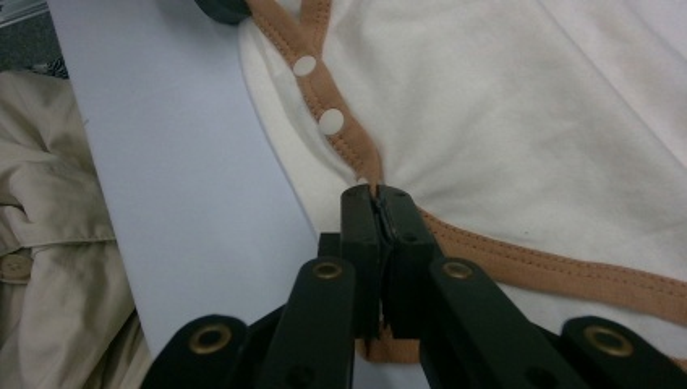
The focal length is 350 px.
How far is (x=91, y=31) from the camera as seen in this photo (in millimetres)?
152

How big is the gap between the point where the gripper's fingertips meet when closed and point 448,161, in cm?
3.3

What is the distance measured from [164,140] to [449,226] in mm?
107

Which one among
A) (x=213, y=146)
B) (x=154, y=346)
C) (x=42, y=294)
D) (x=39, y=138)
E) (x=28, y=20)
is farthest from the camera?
(x=28, y=20)

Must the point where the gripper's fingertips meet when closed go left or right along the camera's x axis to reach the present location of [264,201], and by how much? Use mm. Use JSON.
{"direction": "left", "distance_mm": 35}

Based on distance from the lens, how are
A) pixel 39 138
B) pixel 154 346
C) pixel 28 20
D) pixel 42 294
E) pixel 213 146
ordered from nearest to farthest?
1. pixel 154 346
2. pixel 213 146
3. pixel 42 294
4. pixel 39 138
5. pixel 28 20

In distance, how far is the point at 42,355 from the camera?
0.555 ft

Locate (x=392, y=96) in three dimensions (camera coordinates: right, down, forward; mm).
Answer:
(18, -35, 126)

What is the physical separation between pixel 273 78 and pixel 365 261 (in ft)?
0.303

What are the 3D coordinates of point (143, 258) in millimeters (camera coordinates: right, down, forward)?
(-66, 21, 116)

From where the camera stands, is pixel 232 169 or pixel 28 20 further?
pixel 28 20

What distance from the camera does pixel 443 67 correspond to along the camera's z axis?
0.135m

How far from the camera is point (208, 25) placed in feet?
0.491

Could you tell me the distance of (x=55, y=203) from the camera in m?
0.186

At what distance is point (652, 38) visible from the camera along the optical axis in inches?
5.25

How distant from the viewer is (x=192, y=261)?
0.377ft

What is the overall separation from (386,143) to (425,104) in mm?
19

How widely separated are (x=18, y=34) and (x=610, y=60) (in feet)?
4.618

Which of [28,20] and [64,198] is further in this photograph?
[28,20]

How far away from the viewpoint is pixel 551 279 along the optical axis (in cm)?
9.9

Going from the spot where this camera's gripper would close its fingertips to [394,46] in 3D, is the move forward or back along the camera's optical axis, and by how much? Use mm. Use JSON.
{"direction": "forward", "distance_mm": 29}

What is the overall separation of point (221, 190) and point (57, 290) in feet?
0.408

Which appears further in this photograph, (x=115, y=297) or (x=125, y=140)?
(x=115, y=297)

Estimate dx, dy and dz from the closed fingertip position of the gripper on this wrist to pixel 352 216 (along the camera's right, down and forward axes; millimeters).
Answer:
(-6, -3, -26)

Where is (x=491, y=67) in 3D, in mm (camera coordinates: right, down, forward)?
(54, -46, 126)

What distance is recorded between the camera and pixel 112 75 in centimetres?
14.3

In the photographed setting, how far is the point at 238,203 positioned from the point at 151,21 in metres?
0.097
